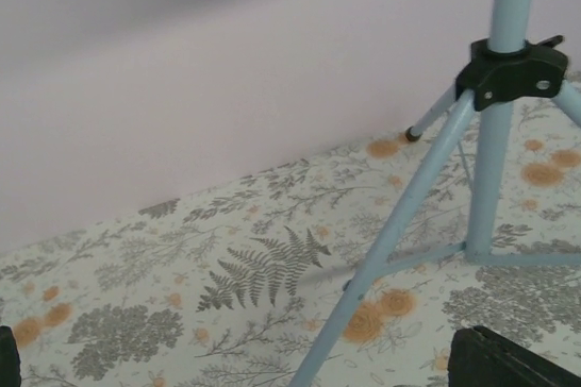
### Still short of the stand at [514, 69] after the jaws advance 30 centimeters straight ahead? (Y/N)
N

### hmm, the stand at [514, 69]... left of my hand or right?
right

